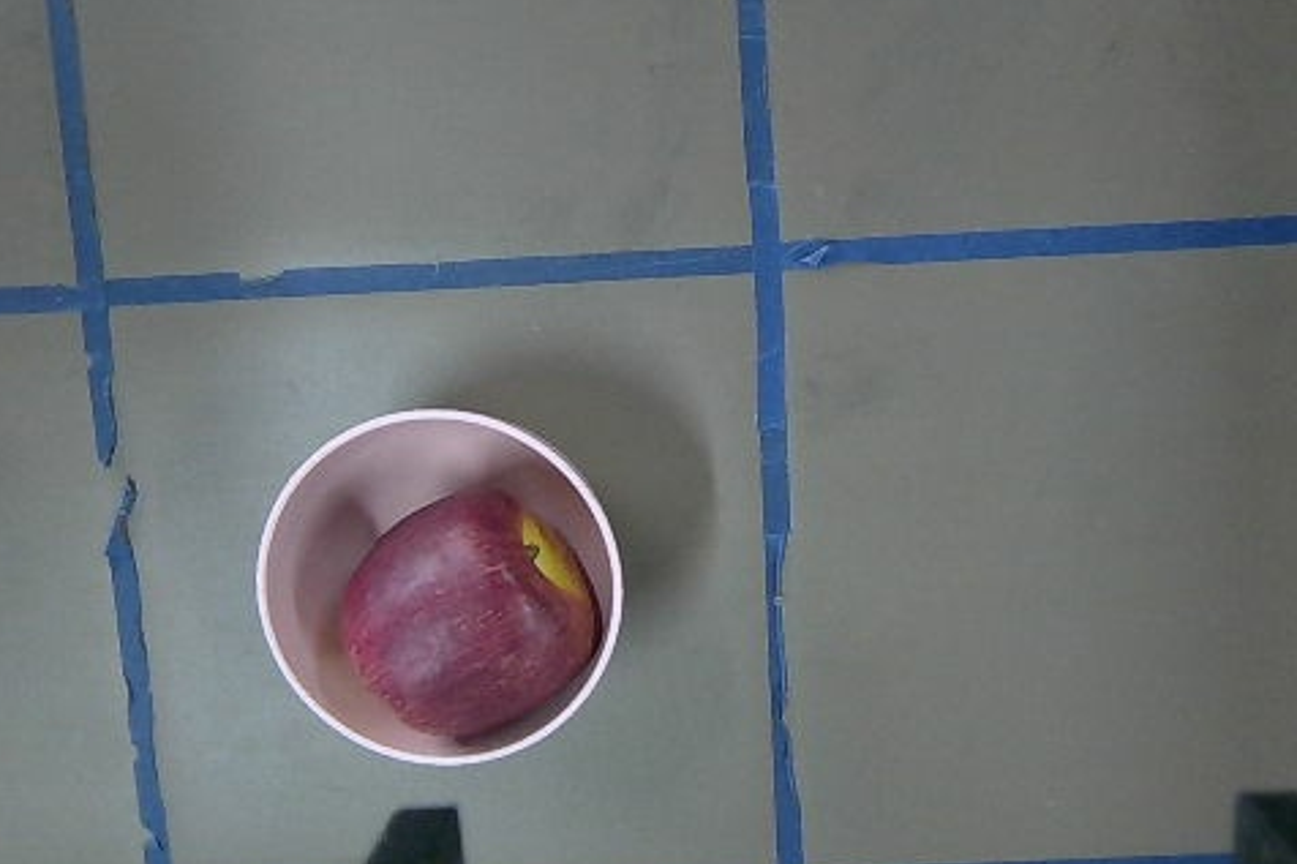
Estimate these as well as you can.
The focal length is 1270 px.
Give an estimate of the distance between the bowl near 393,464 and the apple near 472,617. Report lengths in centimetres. 7.8 centimetres
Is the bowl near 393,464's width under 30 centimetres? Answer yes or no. yes
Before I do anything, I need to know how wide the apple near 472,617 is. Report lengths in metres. 0.076 metres
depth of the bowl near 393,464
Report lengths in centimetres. 45.1 centimetres
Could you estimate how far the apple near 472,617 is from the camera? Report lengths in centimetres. 40.0 centimetres
